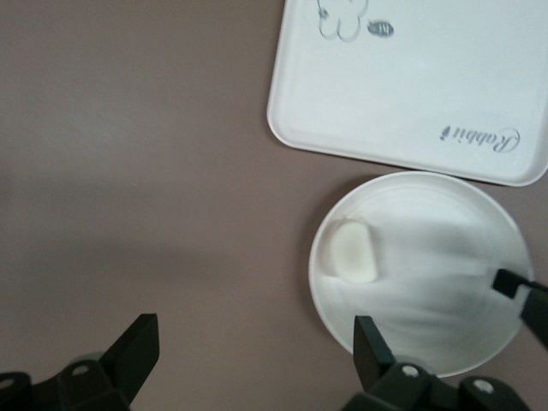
> Where does the tray at (421, 85) sit laterally compared with the fingertips?
The left-right offset of the tray at (421, 85) with respect to the end effector is 0.166 metres right.
> How far is it from the fingertips to the plate at (442, 235)?
Measured at the fingertips, my distance to the plate at (442, 235) is 0.282 metres.
> How far does the arm still need to advance before the fingertips are even with the tray at (421, 85)?
The forward distance from the fingertips along the approach axis to the tray at (421, 85) is 0.207 metres.
> Vertical misalignment, gripper frame, to the tray at (421, 85): how much and which way?
For the arm to point straight at the tray at (421, 85), its up/down shift in the gripper's own frame is 0.178 metres up.
